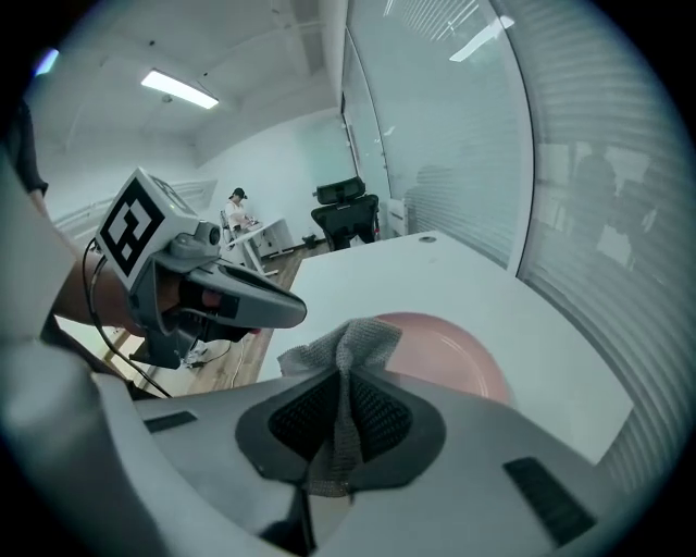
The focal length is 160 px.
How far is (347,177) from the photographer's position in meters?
2.70

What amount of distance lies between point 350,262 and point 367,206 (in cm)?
80.4

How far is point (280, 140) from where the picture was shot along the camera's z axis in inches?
89.74

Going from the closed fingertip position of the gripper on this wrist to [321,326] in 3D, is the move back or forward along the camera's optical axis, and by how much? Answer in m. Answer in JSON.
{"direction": "forward", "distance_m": 0.221}

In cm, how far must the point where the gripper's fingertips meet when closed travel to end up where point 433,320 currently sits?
19.5

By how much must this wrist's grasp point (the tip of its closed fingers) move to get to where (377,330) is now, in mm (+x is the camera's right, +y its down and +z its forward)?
(28, -20, 6)

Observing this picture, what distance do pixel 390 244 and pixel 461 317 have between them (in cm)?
40.4

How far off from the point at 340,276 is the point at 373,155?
139.2 centimetres

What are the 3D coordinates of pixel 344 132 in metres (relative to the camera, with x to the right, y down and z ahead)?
(-0.069, -2.665, 2.282)

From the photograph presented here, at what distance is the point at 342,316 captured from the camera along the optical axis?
0.34 meters

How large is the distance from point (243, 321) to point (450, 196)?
2.247 ft

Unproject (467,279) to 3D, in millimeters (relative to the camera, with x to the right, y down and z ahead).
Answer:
(280, -12, 338)

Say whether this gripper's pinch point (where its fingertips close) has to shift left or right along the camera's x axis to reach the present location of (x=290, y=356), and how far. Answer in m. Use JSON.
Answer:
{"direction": "left", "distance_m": 0.035}

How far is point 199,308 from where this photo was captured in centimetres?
9.8

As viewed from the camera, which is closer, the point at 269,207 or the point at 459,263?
the point at 459,263

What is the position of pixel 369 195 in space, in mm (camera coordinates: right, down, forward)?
(155, -654, 1119)

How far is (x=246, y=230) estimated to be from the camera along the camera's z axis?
2556 mm

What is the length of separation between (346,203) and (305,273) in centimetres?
77.9

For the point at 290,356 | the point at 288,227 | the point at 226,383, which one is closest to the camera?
the point at 290,356

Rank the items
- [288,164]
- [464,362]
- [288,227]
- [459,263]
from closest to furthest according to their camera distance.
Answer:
[464,362] → [459,263] → [288,164] → [288,227]

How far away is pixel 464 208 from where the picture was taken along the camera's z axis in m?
0.44

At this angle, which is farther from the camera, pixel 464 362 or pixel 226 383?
pixel 226 383

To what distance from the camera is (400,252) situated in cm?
52.4

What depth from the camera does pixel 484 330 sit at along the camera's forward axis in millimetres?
223

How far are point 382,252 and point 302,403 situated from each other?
53.5cm

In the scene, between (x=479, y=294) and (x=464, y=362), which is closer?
(x=464, y=362)

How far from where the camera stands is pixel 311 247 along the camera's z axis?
3.20m
